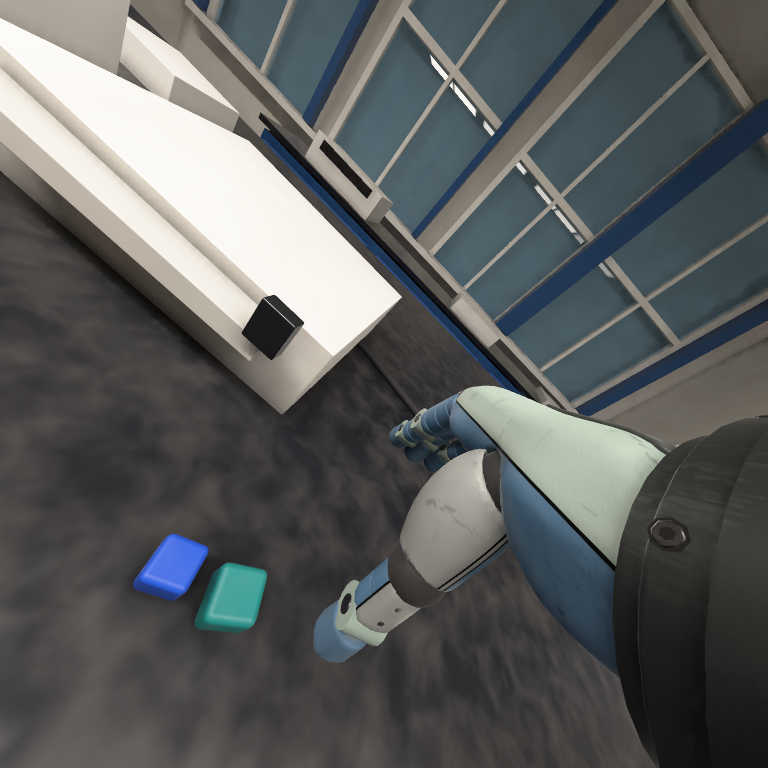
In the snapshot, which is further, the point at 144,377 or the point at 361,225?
the point at 361,225

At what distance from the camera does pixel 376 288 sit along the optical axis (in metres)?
0.61

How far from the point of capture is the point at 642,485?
0.04 meters

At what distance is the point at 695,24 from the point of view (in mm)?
2056

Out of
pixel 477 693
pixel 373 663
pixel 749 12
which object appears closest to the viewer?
pixel 373 663

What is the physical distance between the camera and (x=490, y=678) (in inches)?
14.25

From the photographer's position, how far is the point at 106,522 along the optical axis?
217 millimetres

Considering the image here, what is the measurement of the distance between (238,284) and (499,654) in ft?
1.97

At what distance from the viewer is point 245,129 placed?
119.3 centimetres

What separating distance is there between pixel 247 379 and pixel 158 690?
0.29 metres

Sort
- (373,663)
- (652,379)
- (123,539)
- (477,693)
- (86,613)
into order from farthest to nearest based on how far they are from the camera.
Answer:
(652,379)
(477,693)
(373,663)
(123,539)
(86,613)

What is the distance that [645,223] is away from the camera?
8.202 feet

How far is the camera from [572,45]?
2161 millimetres

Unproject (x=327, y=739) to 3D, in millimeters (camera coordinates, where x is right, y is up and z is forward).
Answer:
(-46, -287, 226)

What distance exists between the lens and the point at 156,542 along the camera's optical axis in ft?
0.75

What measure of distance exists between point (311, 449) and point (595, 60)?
3.93 metres

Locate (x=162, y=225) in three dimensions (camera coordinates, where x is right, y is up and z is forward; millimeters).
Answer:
(-238, 170, 301)

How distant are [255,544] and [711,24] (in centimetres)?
429.3

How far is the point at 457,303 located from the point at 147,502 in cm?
247.0

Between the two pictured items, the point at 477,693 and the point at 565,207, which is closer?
the point at 477,693

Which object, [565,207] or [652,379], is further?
[652,379]

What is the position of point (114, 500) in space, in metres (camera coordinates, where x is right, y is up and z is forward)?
(-0.219, -0.095, 0.228)
